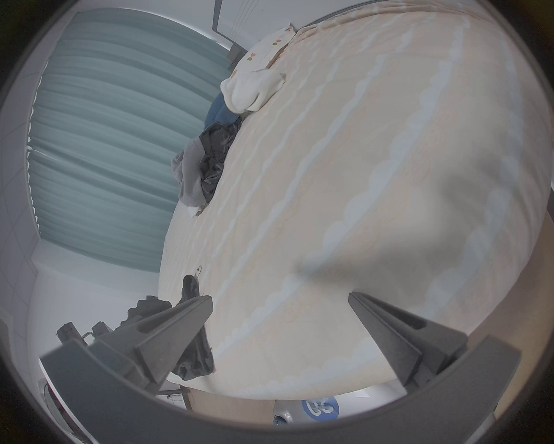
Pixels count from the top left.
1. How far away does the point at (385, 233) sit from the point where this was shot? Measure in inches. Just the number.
3.3
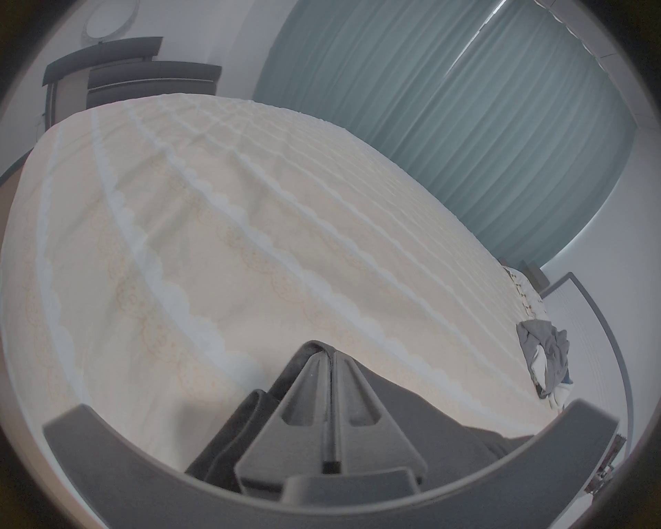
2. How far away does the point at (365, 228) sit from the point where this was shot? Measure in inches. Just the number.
8.9
